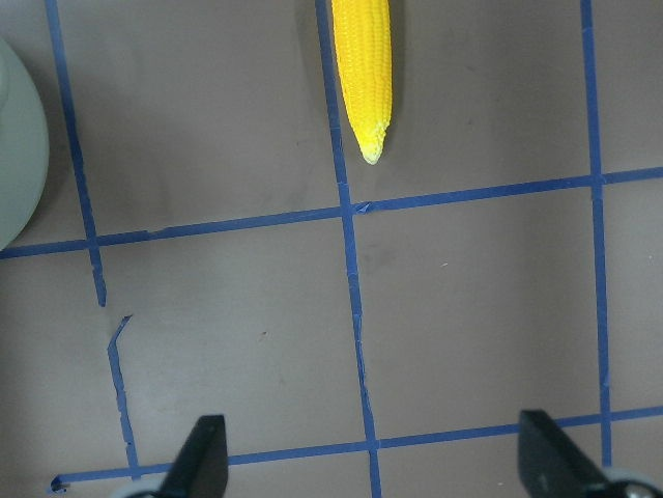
forward gap from the jaw tips along the gripper's axis to the corn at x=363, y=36	25.5 cm
in-hand camera vertical offset from the gripper's centerline to the corn	20.7 cm up
